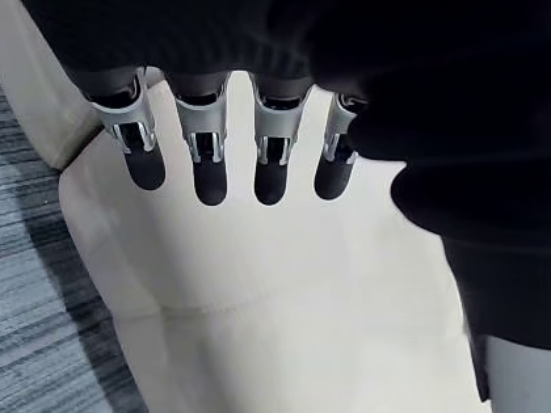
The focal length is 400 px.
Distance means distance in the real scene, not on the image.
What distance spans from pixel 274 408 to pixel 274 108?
326 millimetres

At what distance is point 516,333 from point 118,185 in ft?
1.362

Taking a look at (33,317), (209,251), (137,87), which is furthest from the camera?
(33,317)

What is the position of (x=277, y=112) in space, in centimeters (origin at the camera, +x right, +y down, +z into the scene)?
(0.1, -3.2, 14.1)

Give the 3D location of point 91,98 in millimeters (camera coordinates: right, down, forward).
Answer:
(-54, -31, 122)

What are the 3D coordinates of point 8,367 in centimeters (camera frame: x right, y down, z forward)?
(-35.9, 21.8, 52.6)

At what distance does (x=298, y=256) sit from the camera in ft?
1.170

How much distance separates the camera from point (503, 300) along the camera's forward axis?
0.062 m

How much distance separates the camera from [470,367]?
482mm

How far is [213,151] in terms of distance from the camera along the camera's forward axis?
6.39 inches

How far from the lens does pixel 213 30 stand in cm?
7.5

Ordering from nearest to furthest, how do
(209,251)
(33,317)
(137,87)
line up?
(137,87)
(209,251)
(33,317)

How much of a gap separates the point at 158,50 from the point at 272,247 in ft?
0.923

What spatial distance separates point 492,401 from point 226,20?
0.086 m

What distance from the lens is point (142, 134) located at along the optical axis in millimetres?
146

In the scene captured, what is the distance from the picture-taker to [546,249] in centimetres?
5.4

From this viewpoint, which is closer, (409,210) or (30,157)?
(409,210)

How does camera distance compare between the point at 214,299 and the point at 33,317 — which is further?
the point at 33,317

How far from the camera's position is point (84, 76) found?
3.96 inches

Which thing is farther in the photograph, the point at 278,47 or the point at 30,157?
the point at 30,157

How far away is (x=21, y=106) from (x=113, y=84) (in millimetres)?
567

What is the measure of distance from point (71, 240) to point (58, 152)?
0.429ft

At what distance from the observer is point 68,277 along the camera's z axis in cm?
60.0
